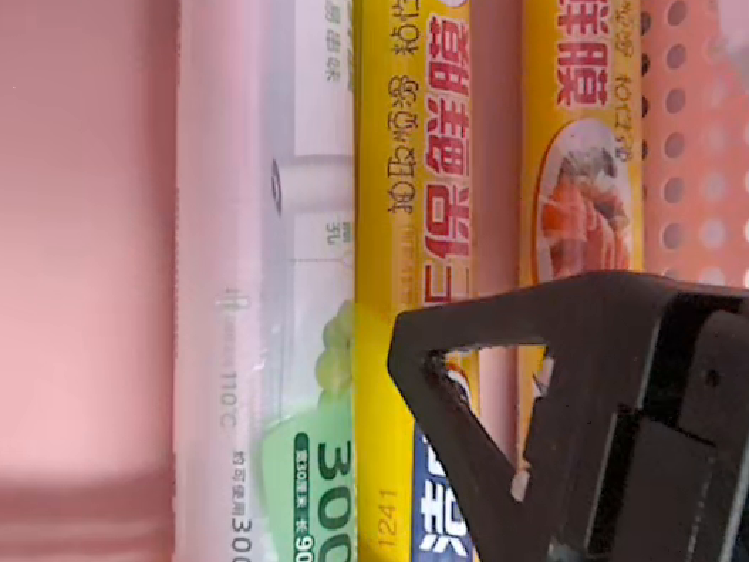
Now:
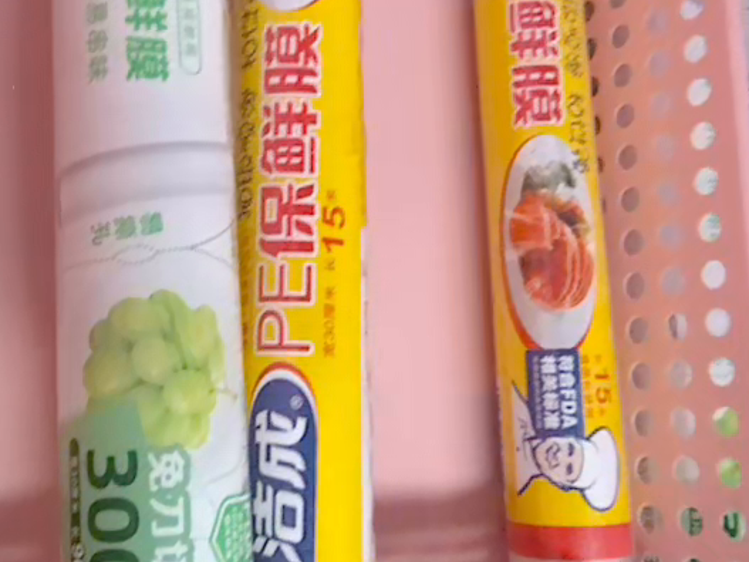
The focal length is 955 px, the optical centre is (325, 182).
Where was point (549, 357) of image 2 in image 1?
hidden
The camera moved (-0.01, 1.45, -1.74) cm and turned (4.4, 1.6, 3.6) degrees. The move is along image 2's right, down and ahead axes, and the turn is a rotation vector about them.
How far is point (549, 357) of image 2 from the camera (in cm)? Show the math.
Same point in image 1: hidden, so can't triangulate
Estimated depth ≈ 31.2 cm
